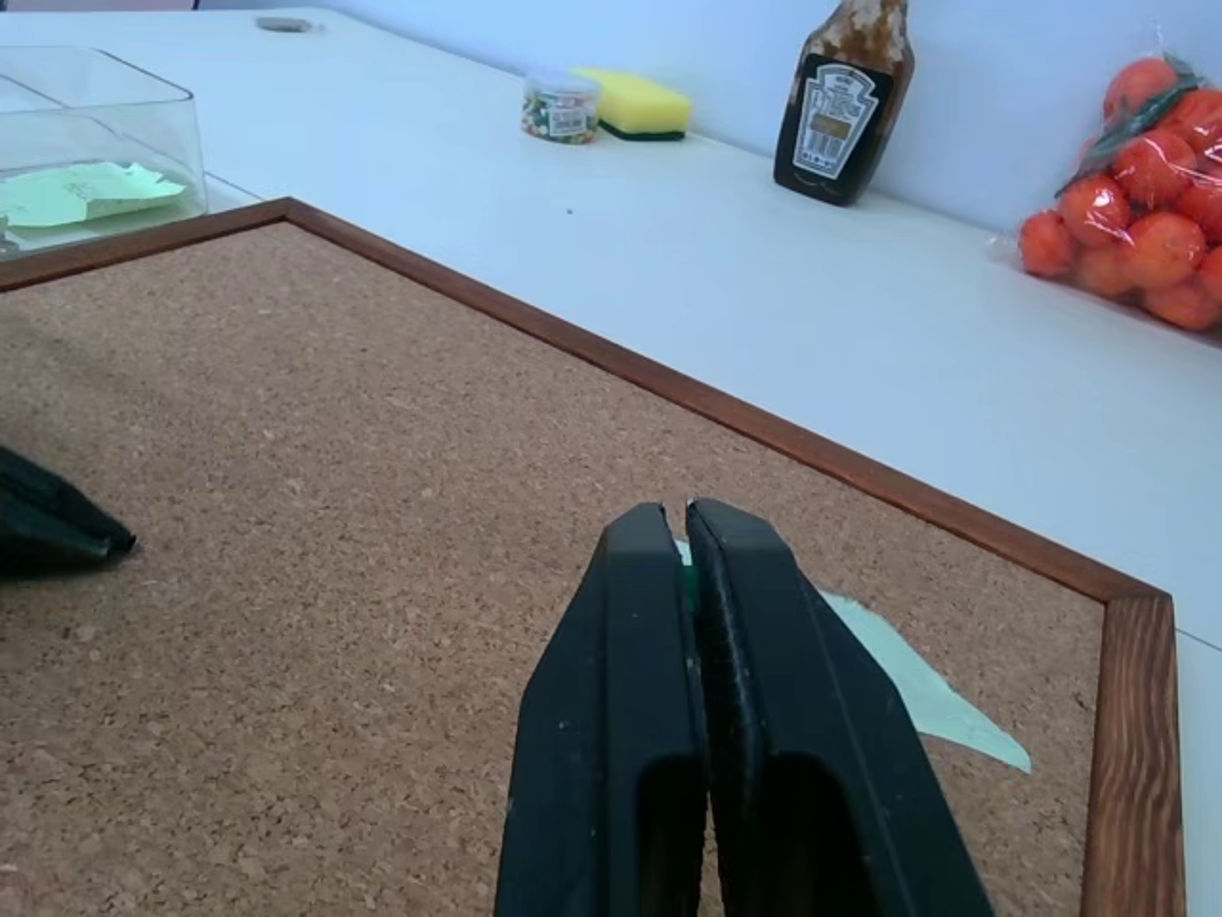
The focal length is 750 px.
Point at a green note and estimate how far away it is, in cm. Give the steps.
Location: (86, 191)
Edges: (87, 165), (94, 218)
Apparent size = sqrt((94 - 87)**2 + (218 - 165)**2) = 53 px
Actual size ~ 2.2 cm
Distance = focal length * actual size / apparent size = 750 * 2.2 / 53 = 31.1 cm
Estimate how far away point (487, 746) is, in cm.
15.1
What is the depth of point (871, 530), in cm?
22.7
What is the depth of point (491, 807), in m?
0.142
